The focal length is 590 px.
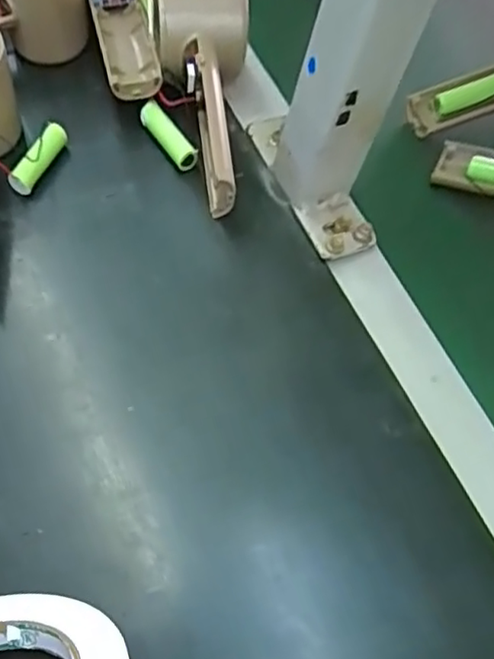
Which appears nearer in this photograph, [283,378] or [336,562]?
[336,562]

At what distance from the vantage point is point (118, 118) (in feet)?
1.444

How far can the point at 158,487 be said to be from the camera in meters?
0.307

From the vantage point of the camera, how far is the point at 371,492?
32.1 centimetres

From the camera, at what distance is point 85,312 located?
0.361m

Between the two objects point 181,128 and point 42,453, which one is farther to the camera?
point 181,128

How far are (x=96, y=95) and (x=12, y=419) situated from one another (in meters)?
0.239

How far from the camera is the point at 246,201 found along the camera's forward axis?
1.388 ft

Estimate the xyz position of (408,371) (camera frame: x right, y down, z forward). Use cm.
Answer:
(9.4, 3.1, 36.9)

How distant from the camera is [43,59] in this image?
0.474 meters

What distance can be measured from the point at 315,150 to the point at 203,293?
0.099 m

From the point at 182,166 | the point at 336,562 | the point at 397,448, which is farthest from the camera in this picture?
the point at 182,166

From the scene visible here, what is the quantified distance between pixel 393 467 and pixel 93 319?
195mm

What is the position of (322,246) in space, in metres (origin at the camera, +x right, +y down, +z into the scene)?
(0.044, -0.043, 0.401)

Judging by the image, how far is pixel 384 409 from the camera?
0.350 metres

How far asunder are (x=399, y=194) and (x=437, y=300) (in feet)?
0.277

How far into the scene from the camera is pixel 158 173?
424 mm

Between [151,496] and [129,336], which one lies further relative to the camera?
[129,336]

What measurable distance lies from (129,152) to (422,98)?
20.7 centimetres

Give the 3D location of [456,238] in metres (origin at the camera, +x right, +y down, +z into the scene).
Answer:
(0.146, -0.054, 0.481)

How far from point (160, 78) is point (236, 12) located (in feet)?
0.196

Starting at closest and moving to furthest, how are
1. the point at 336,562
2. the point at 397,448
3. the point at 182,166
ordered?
the point at 336,562, the point at 397,448, the point at 182,166

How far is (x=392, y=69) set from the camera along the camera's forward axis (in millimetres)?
359
